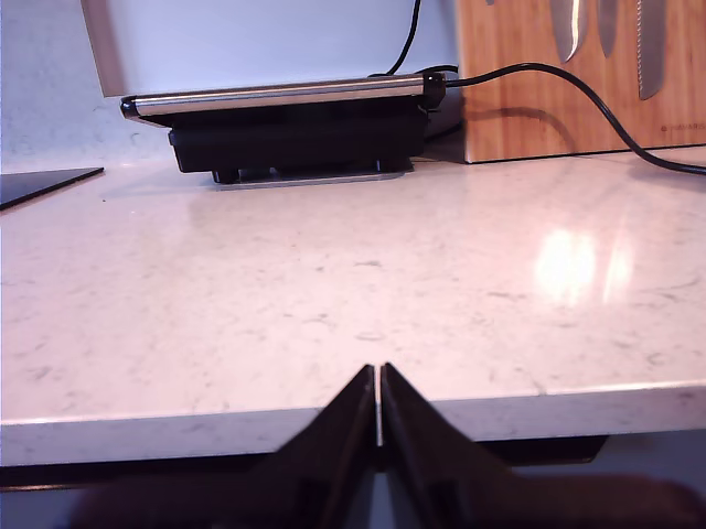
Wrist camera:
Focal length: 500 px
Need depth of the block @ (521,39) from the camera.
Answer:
545 mm
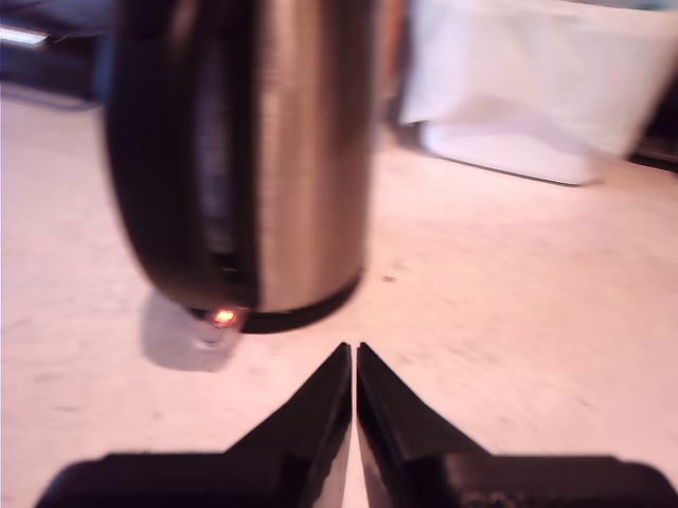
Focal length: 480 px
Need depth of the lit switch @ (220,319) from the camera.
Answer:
300 mm
